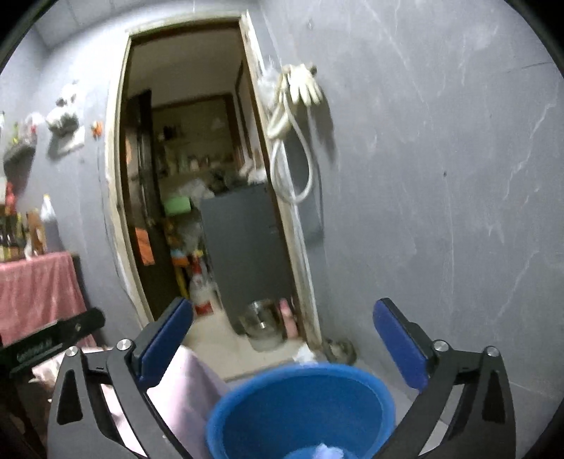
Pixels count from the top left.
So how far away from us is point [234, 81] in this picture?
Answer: 1784 mm
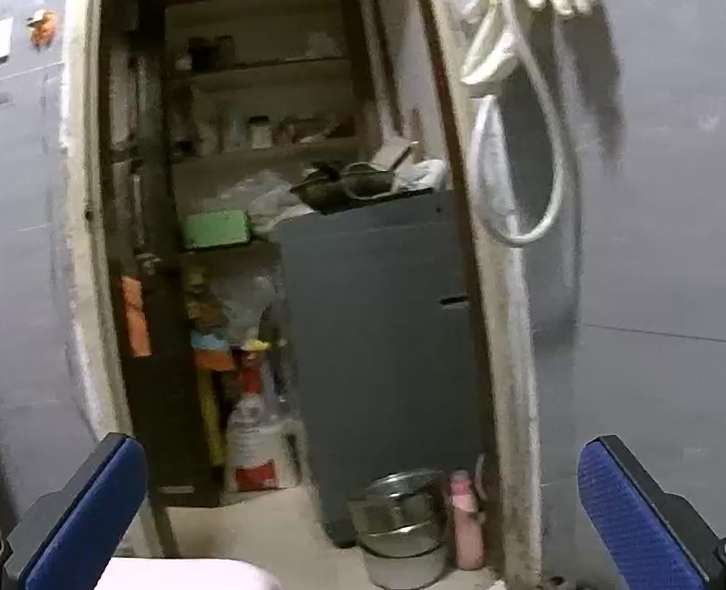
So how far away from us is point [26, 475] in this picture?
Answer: 743 mm
